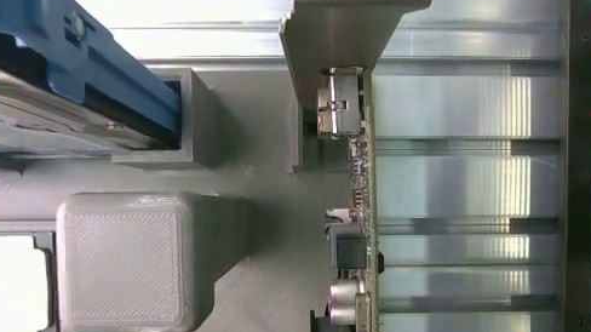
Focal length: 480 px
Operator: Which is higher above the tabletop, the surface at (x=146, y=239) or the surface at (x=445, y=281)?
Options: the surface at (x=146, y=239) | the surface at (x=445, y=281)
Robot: the surface at (x=146, y=239)
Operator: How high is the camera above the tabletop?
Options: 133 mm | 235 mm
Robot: 235 mm
